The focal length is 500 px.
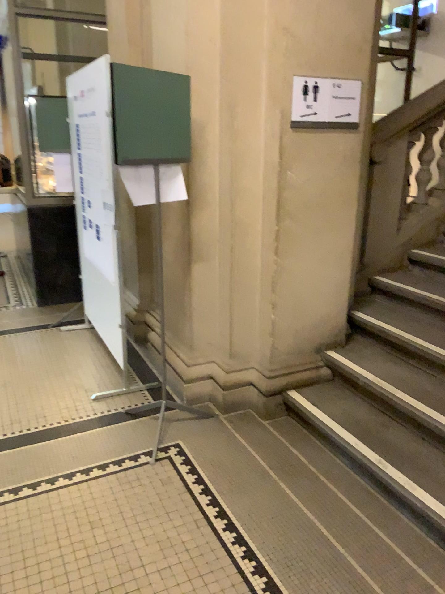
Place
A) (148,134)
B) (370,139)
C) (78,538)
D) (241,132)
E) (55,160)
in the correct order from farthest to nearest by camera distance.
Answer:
(55,160)
(370,139)
(241,132)
(148,134)
(78,538)

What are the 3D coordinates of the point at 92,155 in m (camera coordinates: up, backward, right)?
(0.93, -3.30, -0.87)

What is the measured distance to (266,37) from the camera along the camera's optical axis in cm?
241

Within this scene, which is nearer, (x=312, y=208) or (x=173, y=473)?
(x=173, y=473)

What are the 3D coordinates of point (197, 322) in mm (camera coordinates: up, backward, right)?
(-161, -2930, -156)

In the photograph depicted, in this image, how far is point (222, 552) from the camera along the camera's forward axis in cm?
191

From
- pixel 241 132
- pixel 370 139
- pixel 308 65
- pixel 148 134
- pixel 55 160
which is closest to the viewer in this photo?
pixel 148 134

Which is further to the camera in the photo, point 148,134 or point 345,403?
point 345,403

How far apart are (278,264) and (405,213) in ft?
4.60

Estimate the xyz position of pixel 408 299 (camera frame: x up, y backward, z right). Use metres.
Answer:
(-0.03, -3.23, 1.20)

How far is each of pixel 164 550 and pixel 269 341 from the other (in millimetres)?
1316

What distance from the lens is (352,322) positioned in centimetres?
313

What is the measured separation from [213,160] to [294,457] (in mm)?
1590

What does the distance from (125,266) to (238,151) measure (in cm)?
90

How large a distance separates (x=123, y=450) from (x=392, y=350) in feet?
5.38

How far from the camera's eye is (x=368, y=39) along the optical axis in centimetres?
268

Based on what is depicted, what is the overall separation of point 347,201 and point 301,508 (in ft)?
5.29

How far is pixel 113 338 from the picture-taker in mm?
3162

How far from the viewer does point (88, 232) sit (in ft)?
11.9

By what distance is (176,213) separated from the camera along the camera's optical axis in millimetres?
2736

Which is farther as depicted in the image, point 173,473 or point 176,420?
point 176,420

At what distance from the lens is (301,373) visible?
115 inches

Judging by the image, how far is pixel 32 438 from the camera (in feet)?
8.31
